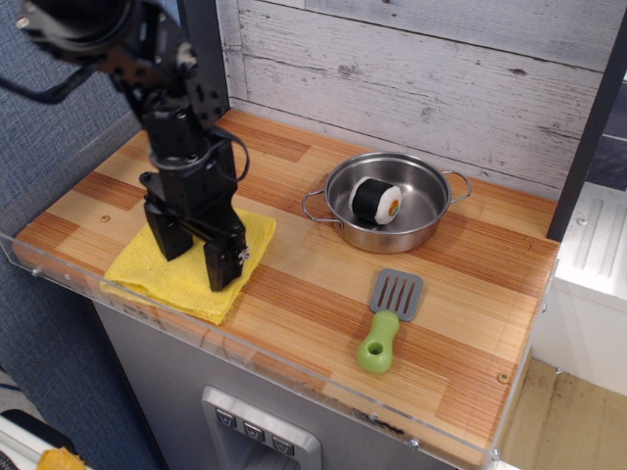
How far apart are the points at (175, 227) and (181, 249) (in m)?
0.02
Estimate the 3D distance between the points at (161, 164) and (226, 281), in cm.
10.8
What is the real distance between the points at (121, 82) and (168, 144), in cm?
4.6
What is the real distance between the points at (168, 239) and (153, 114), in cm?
12.7
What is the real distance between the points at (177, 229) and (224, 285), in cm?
6.3
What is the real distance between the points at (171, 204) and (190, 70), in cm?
10.9
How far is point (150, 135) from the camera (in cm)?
36.8
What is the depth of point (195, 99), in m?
0.35
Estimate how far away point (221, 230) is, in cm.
39.5
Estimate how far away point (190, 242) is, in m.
0.48
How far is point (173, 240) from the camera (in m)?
0.46
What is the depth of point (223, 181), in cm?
41.4
